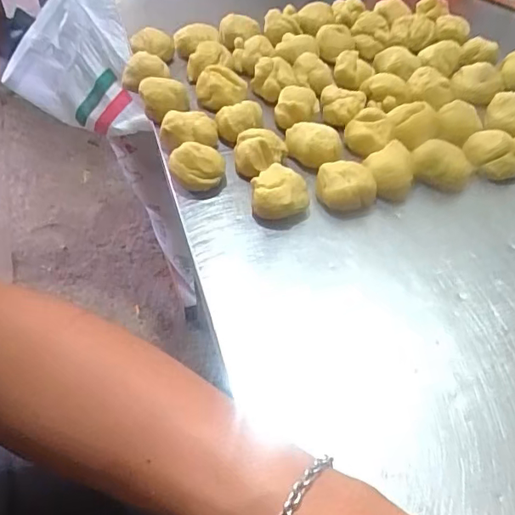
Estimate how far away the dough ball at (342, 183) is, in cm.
41.4
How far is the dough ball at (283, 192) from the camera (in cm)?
40.7
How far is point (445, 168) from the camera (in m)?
0.41
